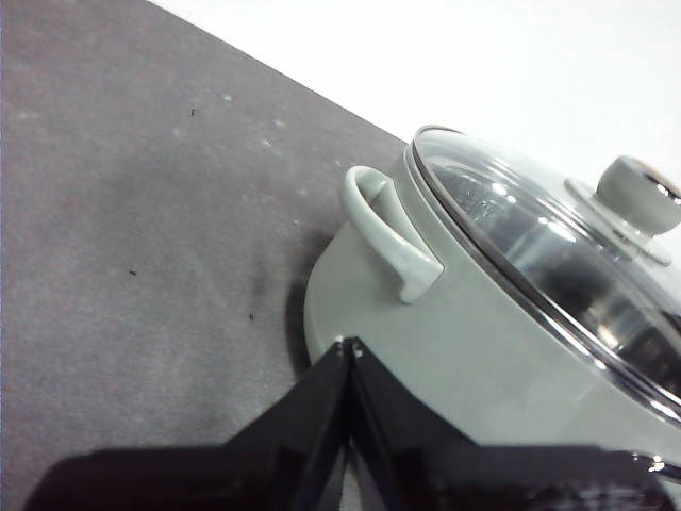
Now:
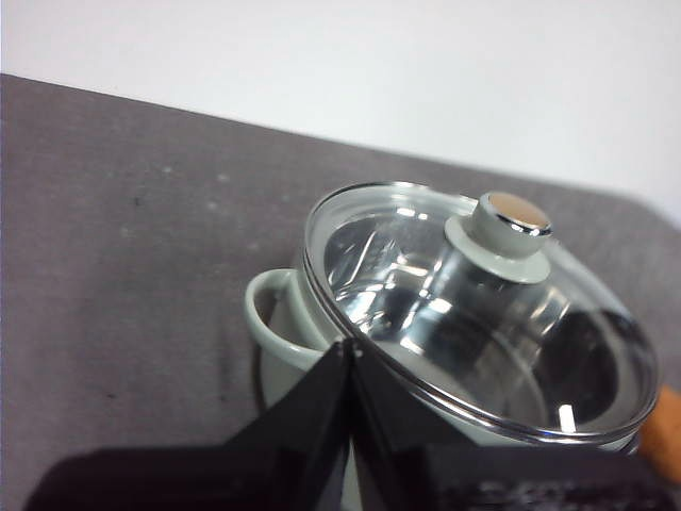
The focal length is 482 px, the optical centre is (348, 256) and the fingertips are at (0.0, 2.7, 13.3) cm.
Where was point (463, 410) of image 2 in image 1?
[581, 343]
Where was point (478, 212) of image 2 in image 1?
[615, 168]
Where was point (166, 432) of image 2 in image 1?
[185, 329]
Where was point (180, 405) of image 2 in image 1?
[206, 307]
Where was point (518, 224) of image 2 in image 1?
[664, 186]
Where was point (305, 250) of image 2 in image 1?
[413, 153]
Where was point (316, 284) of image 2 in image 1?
[426, 186]
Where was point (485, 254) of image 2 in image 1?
[613, 217]
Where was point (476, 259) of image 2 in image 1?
[606, 217]
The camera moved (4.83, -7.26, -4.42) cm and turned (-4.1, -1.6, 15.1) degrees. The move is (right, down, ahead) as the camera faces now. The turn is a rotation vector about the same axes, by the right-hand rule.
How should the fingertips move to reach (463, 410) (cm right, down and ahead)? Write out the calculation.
Match in image 1: (581, 343)
Lens distortion: small
Without the rotation = (581, 343) rotated by (4.1, 1.6, -15.1) degrees = (607, 243)
Shift in y = 243 − 410 = -167 px
Pixels from centre = 243 − 256 = -13 px
Depth = (focal length × move down − pixels from centre × move ahead) ÷ shift = (482 × (-7.26) − (-13) × (-4.42)) ÷ (-167) = (-3499.32 − 57.46) ÷ (-167) = -3556.78 ÷ (-167) = 21.3 cm
Right of the camera = (x − centre x) × depth ÷ focal length = (463 − 348) × 21.3 ÷ 482 = 5.1 cm
Down from the camera = (y − centre y) × depth ÷ focal length = (410 − 256) × 21.3 ÷ 482 = 6.8 cm
From the fingertips = (right, down, depth) − fingertips = (5.1, 6.8, 21.3) − (0.0, 2.7, 13.3) = (5.1, 4.1, 8.0) cm
Is that point where the fingertips would close? no
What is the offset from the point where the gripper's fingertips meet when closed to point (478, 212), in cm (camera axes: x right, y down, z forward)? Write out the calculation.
Match in image 1: (615, 168)
Lens distortion: small
Without the rotation = (615, 168) rotated by (4.1, 1.6, -15.1) degrees = (600, 59)
Shift in y = 59 − 212 = -153 px
Pixels from centre = 59 − 256 = -197 px
Depth = (focal length × move down − pixels from centre × move ahead) ÷ shift = (482 × (-7.26) − (-197) × (-4.42)) ÷ (-153) = (-3499.32 − 870.74) ÷ (-153) = -4370.06 ÷ (-153) = 28.6 cm
Right of the camera = (x − centre x) × depth ÷ focal length = (478 − 348) × 28.6 ÷ 482 = 7.7 cm
Down from the camera = (y − centre y) × depth ÷ focal length = (212 − 256) × 28.6 ÷ 482 = -2.6 cm
From the fingertips = (right, down, depth) − fingertips = (7.7, -2.6, 28.6) − (0.0, 2.7, 13.3) = (7.7, -5.3, 15.3) cm
Is that point where the fingertips would close? no
